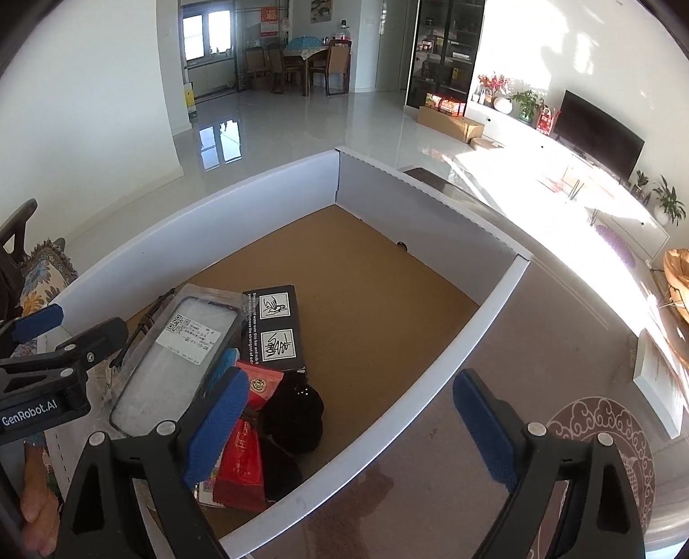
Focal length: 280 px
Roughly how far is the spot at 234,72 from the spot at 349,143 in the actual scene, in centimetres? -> 372 cm.
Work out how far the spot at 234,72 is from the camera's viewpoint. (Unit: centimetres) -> 366 cm.
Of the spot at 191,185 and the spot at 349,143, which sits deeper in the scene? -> The spot at 349,143.
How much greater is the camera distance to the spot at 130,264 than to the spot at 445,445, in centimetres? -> 4 cm.
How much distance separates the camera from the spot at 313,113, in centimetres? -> 270 cm.
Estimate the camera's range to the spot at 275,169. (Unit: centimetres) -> 33 cm.
